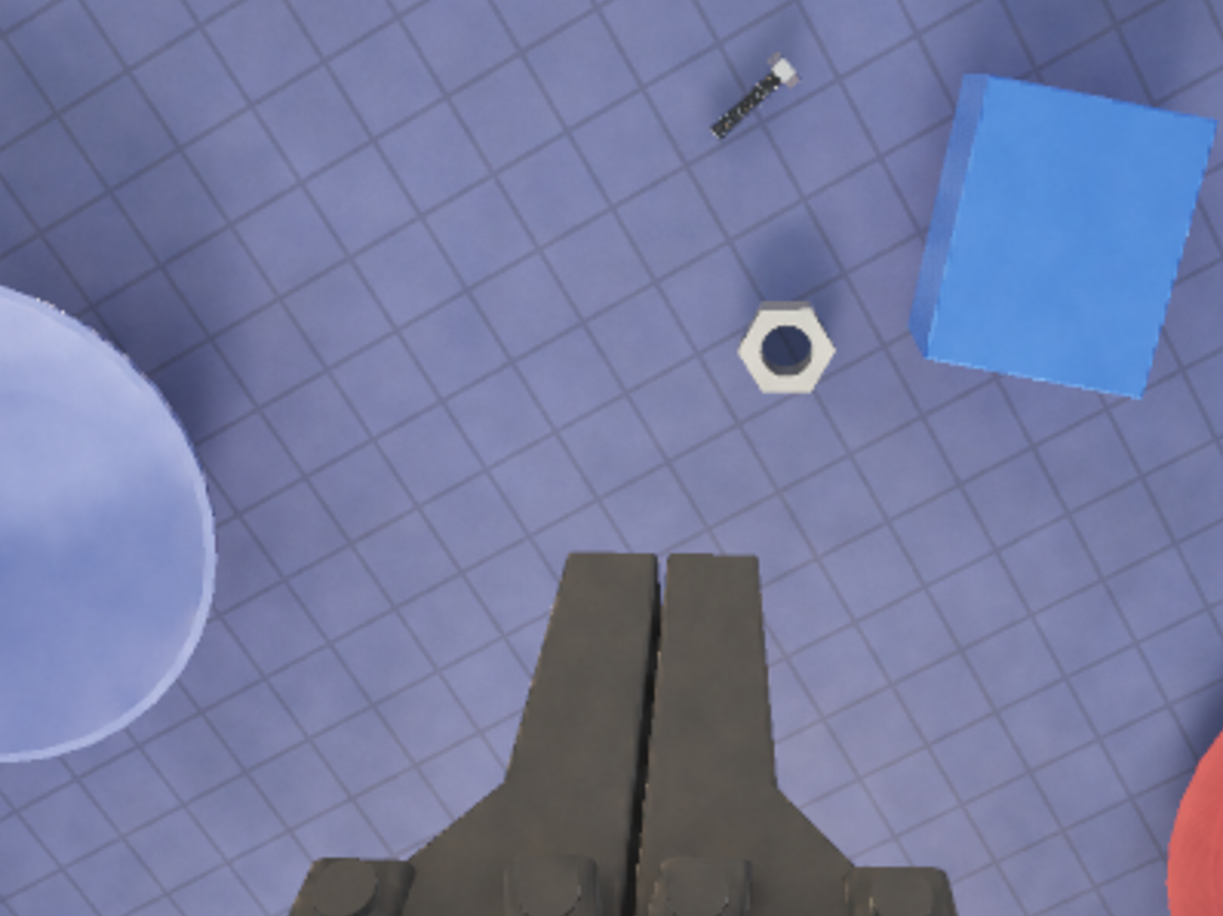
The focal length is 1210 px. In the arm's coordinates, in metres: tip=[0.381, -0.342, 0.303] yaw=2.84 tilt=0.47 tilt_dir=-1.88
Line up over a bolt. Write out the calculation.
Bolt: at (757, 96)
Where the gripper would land: (737, 242)
Offset right in the image ~ 0.006 m
Offset up in the image ~ 0.044 m
Image right, in the arm's axes = (cos(yaw), sin(yaw)) = (cos(2.84), sin(2.84)) = (-0.955, 0.297)
Image up, in the arm's axes = (-sin(yaw), cos(yaw)) = (-0.297, -0.955)
Move = offset right * image right + offset up * image up = 0.006 * (-0.955, 0.297) + 0.044 * (-0.297, -0.955) = (-0.019, -0.040) m
New position = tip + move = (0.381, -0.342) + (-0.019, -0.040) = (0.362, -0.382) m
Length of the move = sqrt((-0.019)**2 + (-0.040)**2) = 0.044 m
Lined up to begin with (within 0.02 m)? 0.044 >= 0.02, so no
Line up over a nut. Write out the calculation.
Nut: at (797, 373)
Where the gripper would land: (737, 242)
Offset right in the image ~ 0.019 m
Offset up in the image ~ -0.039 m
Image right, in the arm's axes = (cos(yaw), sin(yaw)) = (cos(2.84), sin(2.84)) = (-0.955, 0.297)
Image up, in the arm's axes = (-sin(yaw), cos(yaw)) = (-0.297, -0.955)
Move = offset right * image right + offset up * image up = 0.019 * (-0.955, 0.297) + (-0.039) * (-0.297, -0.955) = (-0.007, 0.043) m
New position = tip + move = (0.381, -0.342) + (-0.007, 0.043) = (0.374, -0.299) m
Length of the move = sqrt((-0.007)**2 + 0.043**2) = 0.044 m
Lined up to begin with (within 0.02 m)? 0.044 >= 0.02, so no
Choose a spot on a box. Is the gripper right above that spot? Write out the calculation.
Box: at (1058, 235)
Where the gripper would land: (737, 242)
Offset right in the image ~ 0.089 m
Offset up in the image ~ 0.009 m
Image right, in the arm's axes = (cos(yaw), sin(yaw)) = (cos(2.84), sin(2.84)) = (-0.955, 0.297)
Image up, in the arm's axes = (-sin(yaw), cos(yaw)) = (-0.297, -0.955)
Move = offset right * image right + offset up * image up = 0.089 * (-0.955, 0.297) + 0.009 * (-0.297, -0.955) = (-0.088, 0.018) m
New position = tip + move = (0.381, -0.342) + (-0.088, 0.018) = (0.293, -0.324) m
Length of the move = sqrt((-0.088)**2 + 0.018**2) = 0.090 m
Lined up (within 0.02 m)? 0.090 >= 0.02, so no
